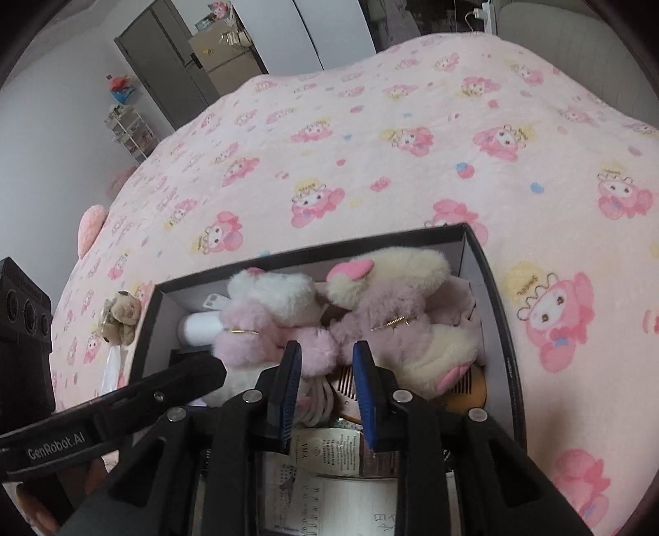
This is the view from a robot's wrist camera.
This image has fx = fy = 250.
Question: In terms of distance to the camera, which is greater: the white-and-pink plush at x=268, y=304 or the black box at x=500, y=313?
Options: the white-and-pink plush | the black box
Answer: the white-and-pink plush

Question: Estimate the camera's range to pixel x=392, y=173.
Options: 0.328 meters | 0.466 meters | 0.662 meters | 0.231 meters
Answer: 0.328 meters

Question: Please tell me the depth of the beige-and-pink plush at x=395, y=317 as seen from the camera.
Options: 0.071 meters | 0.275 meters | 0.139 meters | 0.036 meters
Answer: 0.139 meters

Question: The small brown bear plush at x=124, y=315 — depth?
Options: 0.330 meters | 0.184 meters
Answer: 0.330 meters

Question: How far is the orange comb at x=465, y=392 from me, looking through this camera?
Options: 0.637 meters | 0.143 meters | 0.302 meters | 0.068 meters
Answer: 0.143 meters

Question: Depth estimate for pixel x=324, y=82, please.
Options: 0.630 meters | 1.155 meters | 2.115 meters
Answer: 0.630 meters

